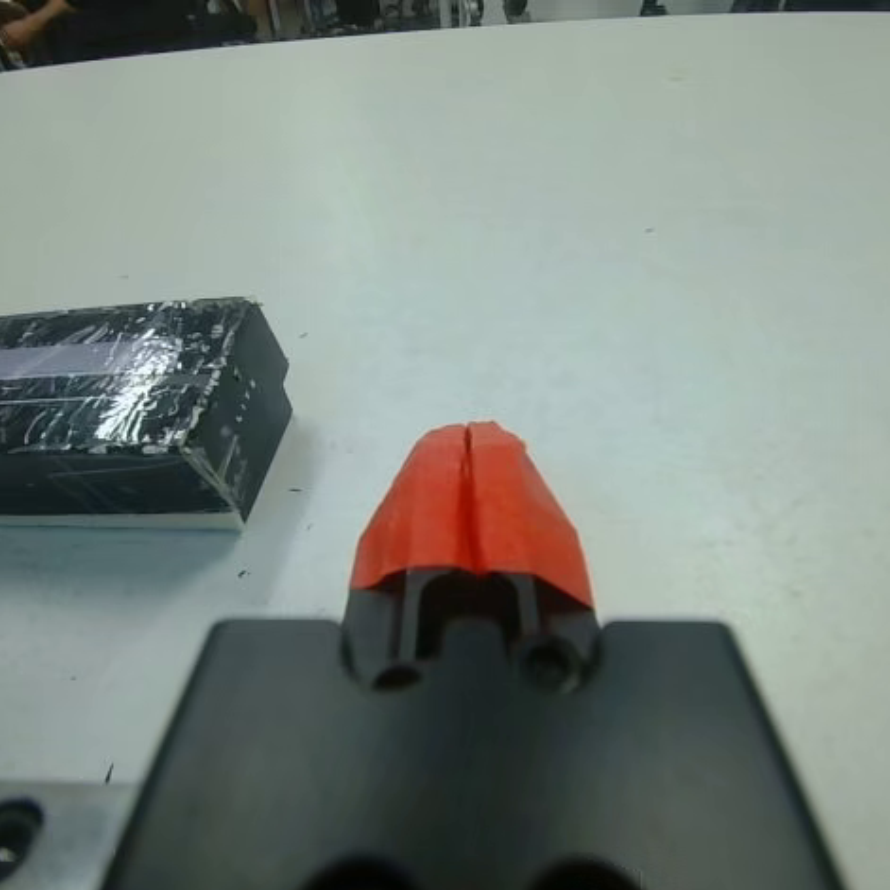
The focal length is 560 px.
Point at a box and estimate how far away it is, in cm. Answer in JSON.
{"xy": [50, 497], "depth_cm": 14.1}
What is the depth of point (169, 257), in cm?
25.5
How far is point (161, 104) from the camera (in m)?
0.426
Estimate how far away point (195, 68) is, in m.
0.494
